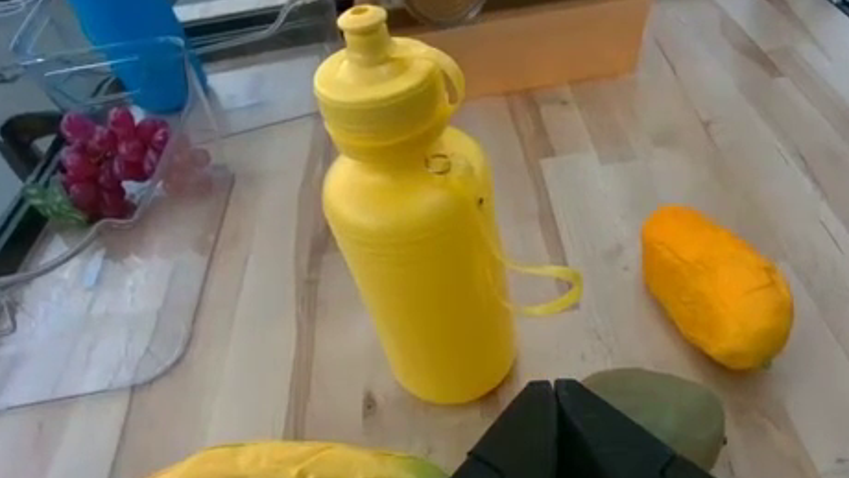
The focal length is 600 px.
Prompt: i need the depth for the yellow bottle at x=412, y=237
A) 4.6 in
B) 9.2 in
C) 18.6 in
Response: B

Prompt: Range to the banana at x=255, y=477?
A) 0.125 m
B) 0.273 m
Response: B

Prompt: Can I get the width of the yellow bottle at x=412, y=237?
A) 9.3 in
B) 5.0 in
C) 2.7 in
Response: C

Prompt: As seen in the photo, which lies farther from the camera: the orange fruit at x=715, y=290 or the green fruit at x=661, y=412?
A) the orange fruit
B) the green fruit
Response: A

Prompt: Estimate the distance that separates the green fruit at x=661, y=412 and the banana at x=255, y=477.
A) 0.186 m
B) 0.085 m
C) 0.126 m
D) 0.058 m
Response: A

